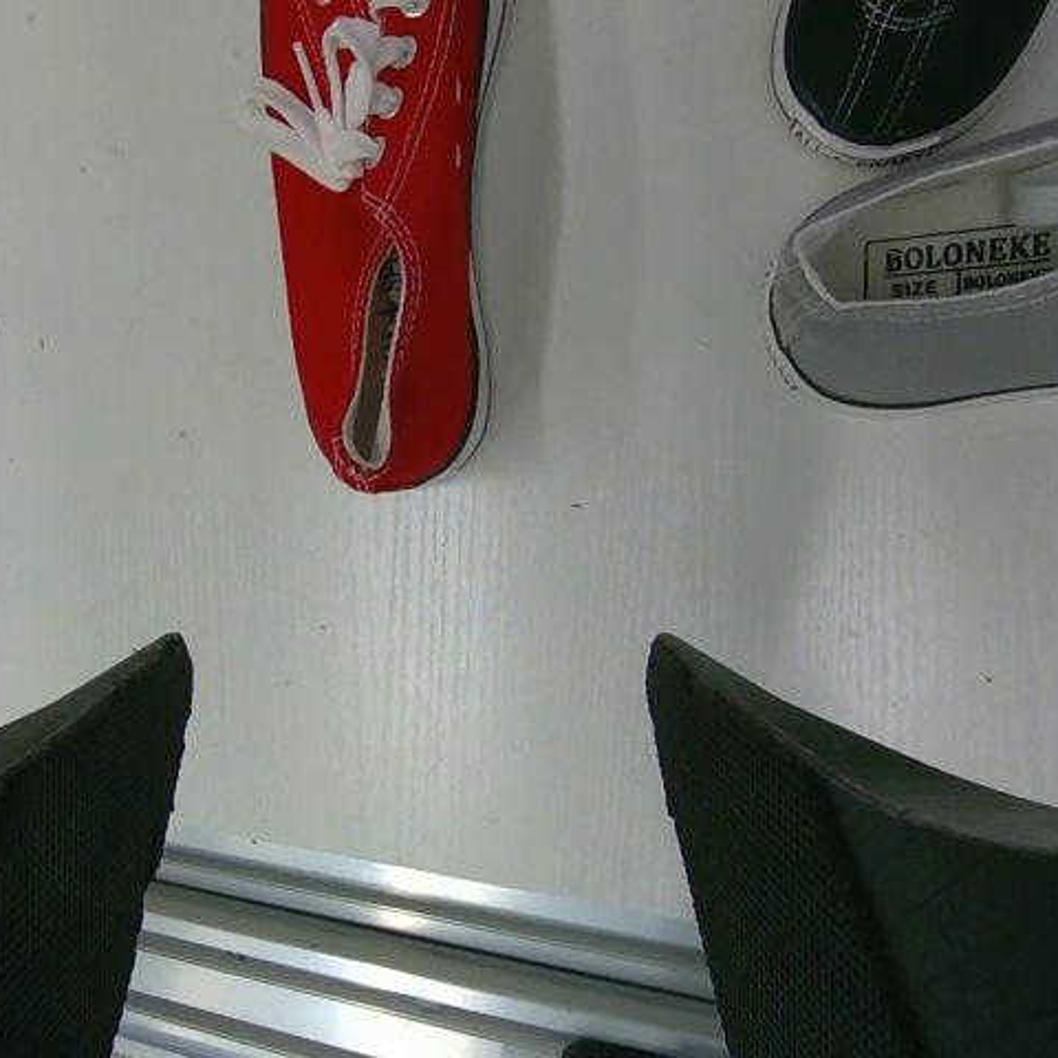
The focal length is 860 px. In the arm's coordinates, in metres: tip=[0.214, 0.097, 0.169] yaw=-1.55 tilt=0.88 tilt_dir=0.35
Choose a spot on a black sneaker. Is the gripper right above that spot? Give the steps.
Black sneaker: pixel (878, 78)
Where the gripper would land: (588, 568)
Error right in the image ~ 0.081 m
Error up in the image ~ 0.125 m
Image right, in the arm's axes = (cos(yaw), sin(yaw)) = (cos(-1.55), sin(-1.55)) = (0.021, -1.000)
Image up, in the arm's axes = (-sin(yaw), cos(yaw)) = (1.000, 0.021)
Move = error right * image right + error up * image up = 0.081 * (0.021, -1.000) + 0.125 * (1.000, 0.021) = (0.127, -0.078) m
Goal = tip + move = (0.214, 0.097) + (0.127, -0.078) = (0.341, 0.019) m
Distance to move = sqrt(0.127**2 + (-0.078)**2) = 0.149 m
Lined up (within 0.02 m)? 0.149 >= 0.02, so no
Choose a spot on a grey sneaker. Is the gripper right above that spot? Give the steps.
Grey sneaker: pixel (1030, 296)
Where the gripper would land: (588, 568)
Error right in the image ~ 0.114 m
Error up in the image ~ 0.072 m
Image right, in the arm's axes = (cos(yaw), sin(yaw)) = (cos(-1.55), sin(-1.55)) = (0.021, -1.000)
Image up, in the arm's axes = (-sin(yaw), cos(yaw)) = (1.000, 0.021)
Move = error right * image right + error up * image up = 0.114 * (0.021, -1.000) + 0.072 * (1.000, 0.021) = (0.074, -0.112) m
Goal = tip + move = (0.214, 0.097) + (0.074, -0.112) = (0.288, -0.015) m
Distance to move = sqrt(0.074**2 + (-0.112)**2) = 0.134 m
Lined up (within 0.02 m)? 0.134 >= 0.02, so no
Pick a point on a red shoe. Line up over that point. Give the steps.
Red shoe: pixel (364, 104)
Where the gripper would land: (588, 568)
Error right in the image ~ -0.054 m
Error up in the image ~ 0.141 m
Image right, in the arm's axes = (cos(yaw), sin(yaw)) = (cos(-1.55), sin(-1.55)) = (0.021, -1.000)
Image up, in the arm's axes = (-sin(yaw), cos(yaw)) = (1.000, 0.021)
Move = error right * image right + error up * image up = -0.054 * (0.021, -1.000) + 0.141 * (1.000, 0.021) = (0.140, 0.057) m
Goal = tip + move = (0.214, 0.097) + (0.140, 0.057) = (0.354, 0.154) m
Distance to move = sqrt(0.140**2 + 0.057**2) = 0.151 m
Already lined up (within 0.02 m)? 0.151 >= 0.02, so no
